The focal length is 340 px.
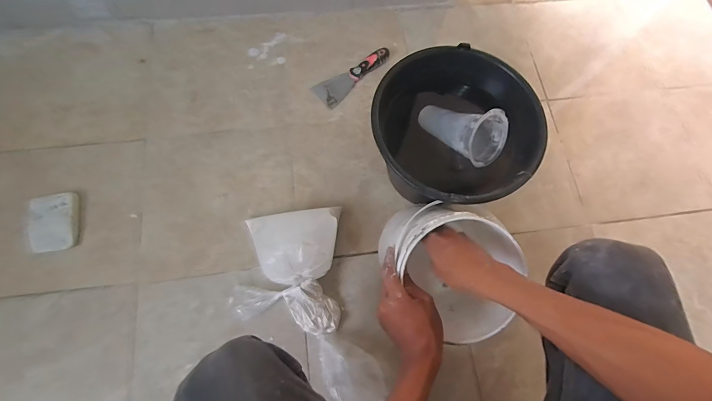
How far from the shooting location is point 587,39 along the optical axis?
82.3 cm

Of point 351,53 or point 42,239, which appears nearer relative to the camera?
point 42,239

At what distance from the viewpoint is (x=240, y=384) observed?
0.324 metres

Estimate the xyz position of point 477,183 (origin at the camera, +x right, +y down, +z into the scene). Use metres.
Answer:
(0.217, -0.030, 0.603)

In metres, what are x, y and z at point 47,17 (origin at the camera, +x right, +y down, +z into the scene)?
(-0.688, -0.408, 0.754)

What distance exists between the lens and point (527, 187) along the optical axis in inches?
27.58

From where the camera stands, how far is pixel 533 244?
66.7 centimetres

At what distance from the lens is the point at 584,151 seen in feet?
2.441

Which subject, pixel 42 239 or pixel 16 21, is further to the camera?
pixel 16 21

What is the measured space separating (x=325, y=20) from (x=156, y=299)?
706 mm

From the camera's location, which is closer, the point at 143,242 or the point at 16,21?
the point at 143,242

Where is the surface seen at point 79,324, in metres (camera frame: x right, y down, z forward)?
(-0.459, 0.207, 0.563)

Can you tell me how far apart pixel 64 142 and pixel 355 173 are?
1.957 ft

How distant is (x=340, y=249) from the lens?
25.79 inches

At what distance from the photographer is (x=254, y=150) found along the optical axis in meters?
0.716

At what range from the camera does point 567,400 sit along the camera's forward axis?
1.232 feet

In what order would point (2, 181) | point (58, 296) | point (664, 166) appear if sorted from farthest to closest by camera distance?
point (664, 166)
point (2, 181)
point (58, 296)

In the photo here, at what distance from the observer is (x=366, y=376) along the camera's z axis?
557 mm

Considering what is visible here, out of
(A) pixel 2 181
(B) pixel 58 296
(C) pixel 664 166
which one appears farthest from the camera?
(C) pixel 664 166

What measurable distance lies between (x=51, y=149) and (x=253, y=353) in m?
0.657

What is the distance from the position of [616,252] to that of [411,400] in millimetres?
284

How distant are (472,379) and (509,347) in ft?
0.313

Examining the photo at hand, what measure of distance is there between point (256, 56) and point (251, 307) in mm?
549
